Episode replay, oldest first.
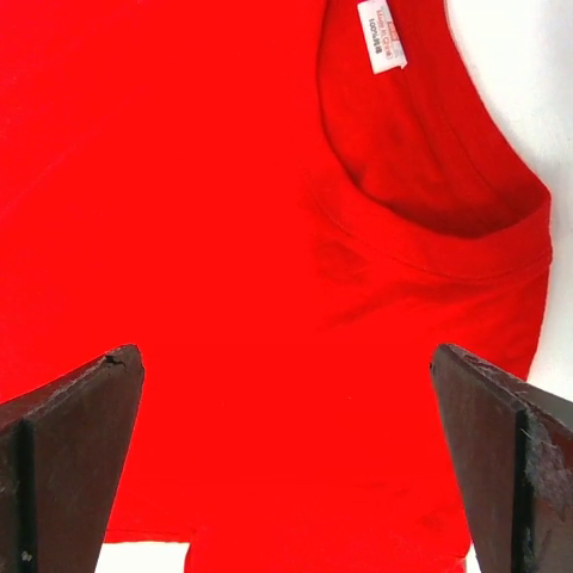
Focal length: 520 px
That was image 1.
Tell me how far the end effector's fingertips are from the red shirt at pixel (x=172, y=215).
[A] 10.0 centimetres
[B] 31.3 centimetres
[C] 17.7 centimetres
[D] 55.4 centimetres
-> [C] 17.7 centimetres
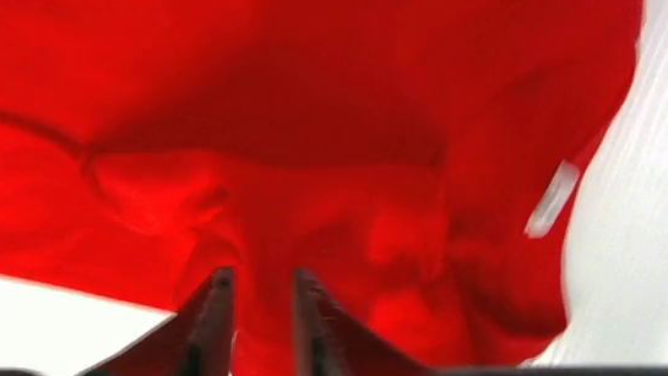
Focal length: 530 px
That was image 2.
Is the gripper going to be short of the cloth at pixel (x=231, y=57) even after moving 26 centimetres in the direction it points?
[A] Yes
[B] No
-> [B] No
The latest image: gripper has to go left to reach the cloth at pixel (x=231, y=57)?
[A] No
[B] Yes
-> [B] Yes
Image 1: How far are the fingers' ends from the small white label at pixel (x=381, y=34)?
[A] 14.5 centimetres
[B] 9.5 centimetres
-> [A] 14.5 centimetres
